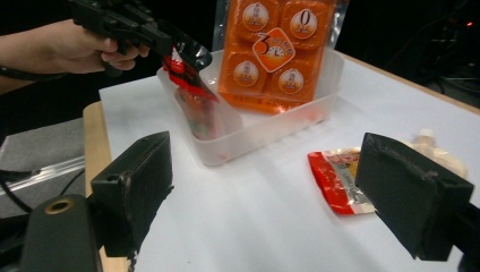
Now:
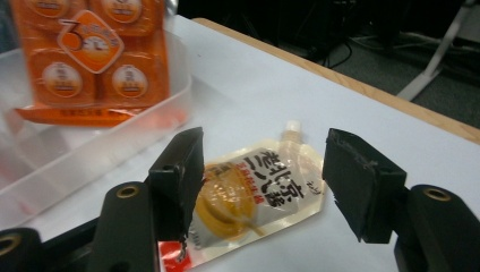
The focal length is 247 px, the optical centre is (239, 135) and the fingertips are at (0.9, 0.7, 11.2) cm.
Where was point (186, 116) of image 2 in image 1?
[326, 114]
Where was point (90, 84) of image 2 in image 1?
[262, 79]
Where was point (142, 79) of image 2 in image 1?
[300, 81]
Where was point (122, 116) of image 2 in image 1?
[276, 106]
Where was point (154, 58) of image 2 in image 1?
[313, 66]
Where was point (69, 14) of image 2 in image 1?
[265, 29]
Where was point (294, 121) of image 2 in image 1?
[428, 130]
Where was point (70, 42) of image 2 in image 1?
[260, 48]
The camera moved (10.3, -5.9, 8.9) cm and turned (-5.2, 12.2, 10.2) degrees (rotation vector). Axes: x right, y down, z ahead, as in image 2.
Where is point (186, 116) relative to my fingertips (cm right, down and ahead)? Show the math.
Match in image 1: (326, 114)
Lens distortion: small
With the camera's turn undone = (326, 114) rotated by (5.2, -12.2, -10.2) degrees = (264, 83)
Shift in x = 264 − 186 = 78 px
Pixels from centre = 264 − 239 = 25 px
Depth = (focal length × move right − pixels from centre × move ahead) / shift = (247 × 10.3 − 25 × 8.9) / 78 = (2544.1 − 222.5) / 78 = 2321.6 / 78 = 29.8 cm
Right of the camera = (x − centre x) × depth / focal length = (186 − 239) × 29.8 / 247 = -6.4 cm
Down from the camera = (y − centre y) × depth / focal length = (116 − 135) × 29.8 / 247 = -2.3 cm
From the fingertips = (right, down, depth) − fingertips = (-6.4, -2.3, 29.8) − (0.9, 0.7, 11.2) = (-7.3, -3.0, 18.6) cm
Between the fingers? no
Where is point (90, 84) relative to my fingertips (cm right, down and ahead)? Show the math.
Match in image 1: (262, 79)
Lens distortion: small
With the camera's turn undone = (262, 79) rotated by (5.2, -12.2, -10.2) degrees = (197, 56)
Shift in x = 197 − 90 = 107 px
Pixels from centre = 197 − 239 = -42 px
Depth = (focal length × move right − pixels from centre × move ahead) / shift = (247 × 10.3 − (-42) × 8.9) / 107 = (2544.1 − (-373.8)) / 107 = 2917.9 / 107 = 27.3 cm
Right of the camera ≈ -16.7 cm
Down from the camera ≈ -5.7 cm
From the fingertips = (right, down, depth) − fingertips = (-16.7, -5.7, 27.3) − (0.9, 0.7, 11.2) = (-17.6, -6.4, 16.1) cm
Between the fingers? no
